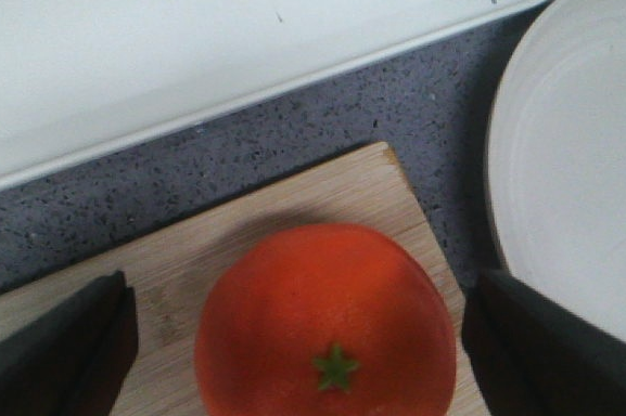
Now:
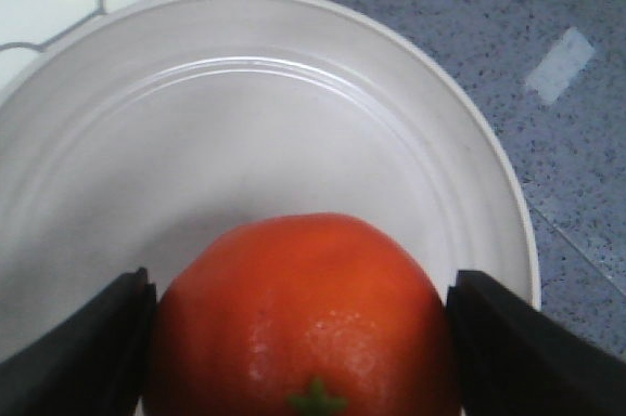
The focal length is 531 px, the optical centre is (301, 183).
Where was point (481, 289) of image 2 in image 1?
on the gripper
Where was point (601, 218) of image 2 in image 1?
out of view
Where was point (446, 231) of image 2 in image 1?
out of view
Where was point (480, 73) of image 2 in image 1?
out of view
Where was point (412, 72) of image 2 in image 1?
out of view
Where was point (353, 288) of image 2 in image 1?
moved
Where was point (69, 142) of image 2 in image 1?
[559, 52]
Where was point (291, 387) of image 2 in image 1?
moved
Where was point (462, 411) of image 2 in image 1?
on the gripper
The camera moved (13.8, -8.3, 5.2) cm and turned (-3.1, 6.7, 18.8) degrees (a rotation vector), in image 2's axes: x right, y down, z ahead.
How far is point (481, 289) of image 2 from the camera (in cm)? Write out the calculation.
In image 1: it moves with the camera, so can't triangulate
Depth by eye: about 9.9 cm
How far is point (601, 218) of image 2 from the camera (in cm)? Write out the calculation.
In image 1: out of view, so can't triangulate
Depth by eye: about 23.8 cm
